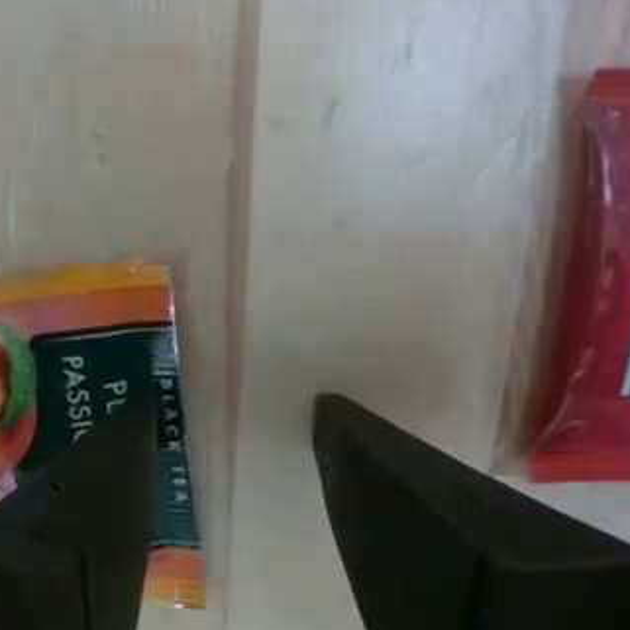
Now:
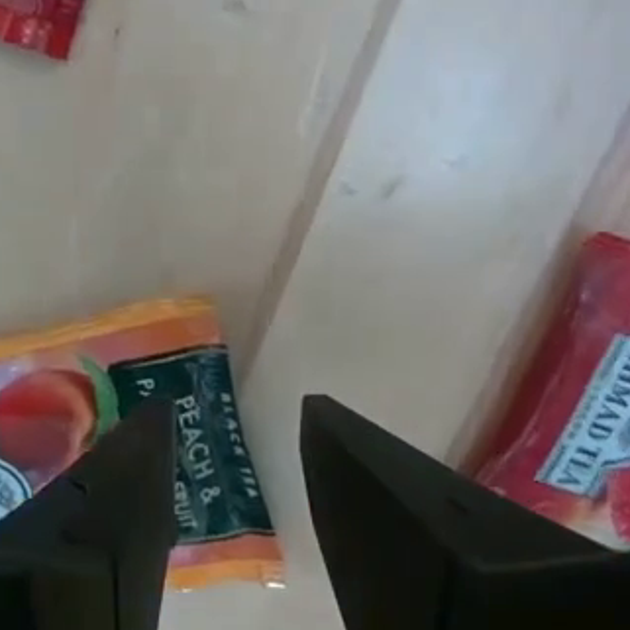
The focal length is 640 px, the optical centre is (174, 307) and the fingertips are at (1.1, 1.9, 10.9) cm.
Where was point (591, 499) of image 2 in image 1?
out of view
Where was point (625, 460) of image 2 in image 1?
out of view
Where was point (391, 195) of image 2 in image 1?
[332, 119]
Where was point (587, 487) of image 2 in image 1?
out of view
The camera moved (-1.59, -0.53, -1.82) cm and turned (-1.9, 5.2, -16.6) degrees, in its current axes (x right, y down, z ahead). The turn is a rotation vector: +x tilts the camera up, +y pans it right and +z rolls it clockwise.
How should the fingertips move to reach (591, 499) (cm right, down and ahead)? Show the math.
Match in image 1: out of view, so can't triangulate
Estimated depth ~ 12.2 cm
Right of the camera ~ 8.1 cm
Down from the camera ~ 3.7 cm
From the fingertips = (right, down, depth) - fingertips = (8.1, 3.7, 12.2) - (1.1, 1.9, 10.9) = (7.0, 1.8, 1.3) cm
Between the fingers? no
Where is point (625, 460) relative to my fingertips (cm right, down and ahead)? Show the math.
Match in image 1: out of view, so can't triangulate
Estimated depth ~ 12.0 cm
Right of the camera = (x - centre x) * depth / focal length = (625 - 174) * 12.0 / 640 = 8.5 cm
Down from the camera = (y - centre y) * depth / focal length = (460 - 307) * 12.0 / 640 = 2.9 cm
From the fingertips = (right, down, depth) - fingertips = (8.5, 2.9, 12.0) - (1.1, 1.9, 10.9) = (7.4, 1.0, 1.1) cm
Between the fingers? no
